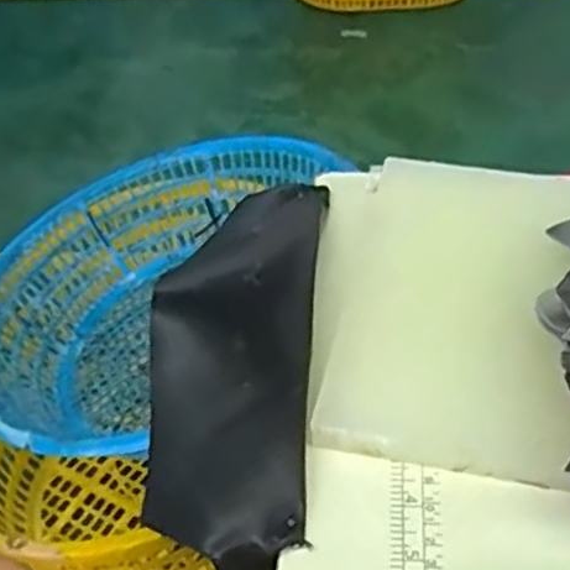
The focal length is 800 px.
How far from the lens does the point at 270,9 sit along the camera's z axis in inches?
85.65

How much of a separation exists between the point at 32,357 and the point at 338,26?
4.362 feet

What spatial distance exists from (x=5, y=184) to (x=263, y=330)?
152.4 cm

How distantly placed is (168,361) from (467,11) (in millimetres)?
1947

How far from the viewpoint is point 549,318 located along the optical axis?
14.39 inches

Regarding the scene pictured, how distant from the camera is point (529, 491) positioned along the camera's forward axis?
350mm

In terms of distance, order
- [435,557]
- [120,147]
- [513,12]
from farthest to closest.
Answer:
[513,12], [120,147], [435,557]

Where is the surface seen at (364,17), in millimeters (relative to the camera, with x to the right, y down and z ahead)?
(209, -699, 2119)

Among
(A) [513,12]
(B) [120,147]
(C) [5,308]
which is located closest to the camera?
(C) [5,308]

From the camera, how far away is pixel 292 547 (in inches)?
13.40

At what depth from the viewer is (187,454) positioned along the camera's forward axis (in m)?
0.358

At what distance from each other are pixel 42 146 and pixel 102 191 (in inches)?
25.41

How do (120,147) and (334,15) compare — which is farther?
(334,15)

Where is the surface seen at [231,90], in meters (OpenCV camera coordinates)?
(-0.132, -0.487, 2.051)

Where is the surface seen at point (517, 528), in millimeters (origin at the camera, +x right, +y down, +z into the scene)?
(101, 106, 338)

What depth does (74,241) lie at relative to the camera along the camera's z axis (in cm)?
121.3

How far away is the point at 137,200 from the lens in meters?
1.235

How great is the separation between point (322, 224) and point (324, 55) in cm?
167.1

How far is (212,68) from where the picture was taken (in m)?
2.019

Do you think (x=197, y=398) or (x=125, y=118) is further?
(x=125, y=118)

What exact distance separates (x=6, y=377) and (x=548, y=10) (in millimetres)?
1647

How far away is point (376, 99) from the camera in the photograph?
1918mm

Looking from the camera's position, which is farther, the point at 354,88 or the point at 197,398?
the point at 354,88
